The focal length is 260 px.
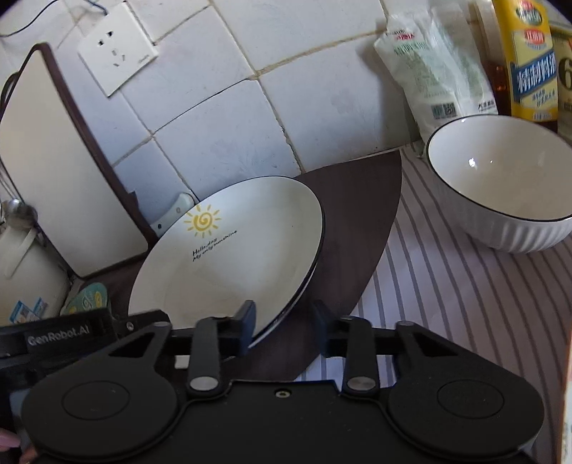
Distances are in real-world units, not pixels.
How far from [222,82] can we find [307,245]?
203 millimetres

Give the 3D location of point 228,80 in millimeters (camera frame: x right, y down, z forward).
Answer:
(-56, -178, 238)

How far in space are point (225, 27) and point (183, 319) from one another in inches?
10.98

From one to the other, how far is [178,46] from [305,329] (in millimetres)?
298

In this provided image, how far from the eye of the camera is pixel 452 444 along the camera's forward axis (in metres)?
0.032

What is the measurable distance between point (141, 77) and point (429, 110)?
310 mm

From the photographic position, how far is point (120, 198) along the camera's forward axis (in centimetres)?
29.0

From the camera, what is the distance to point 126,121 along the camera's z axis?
0.269 m

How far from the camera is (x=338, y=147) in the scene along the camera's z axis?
287 millimetres

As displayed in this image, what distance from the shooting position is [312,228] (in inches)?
6.99

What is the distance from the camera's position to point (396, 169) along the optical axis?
241mm

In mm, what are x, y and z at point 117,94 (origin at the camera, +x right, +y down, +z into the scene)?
(-202, -190, 240)

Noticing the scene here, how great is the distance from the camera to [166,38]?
0.643ft

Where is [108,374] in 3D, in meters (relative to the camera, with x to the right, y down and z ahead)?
(-0.045, 0.033, 0.053)

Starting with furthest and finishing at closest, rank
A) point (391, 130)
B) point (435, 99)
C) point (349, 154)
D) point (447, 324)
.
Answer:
1. point (349, 154)
2. point (391, 130)
3. point (435, 99)
4. point (447, 324)

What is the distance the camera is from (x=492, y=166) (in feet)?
0.476

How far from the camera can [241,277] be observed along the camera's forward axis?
0.673ft

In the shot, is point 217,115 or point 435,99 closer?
point 435,99

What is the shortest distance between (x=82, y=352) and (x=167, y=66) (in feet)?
0.926

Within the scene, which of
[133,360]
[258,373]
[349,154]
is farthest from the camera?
[349,154]

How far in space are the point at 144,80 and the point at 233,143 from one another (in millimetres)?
139

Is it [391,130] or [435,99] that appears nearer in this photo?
[435,99]

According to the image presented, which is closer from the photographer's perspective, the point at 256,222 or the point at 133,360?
the point at 133,360
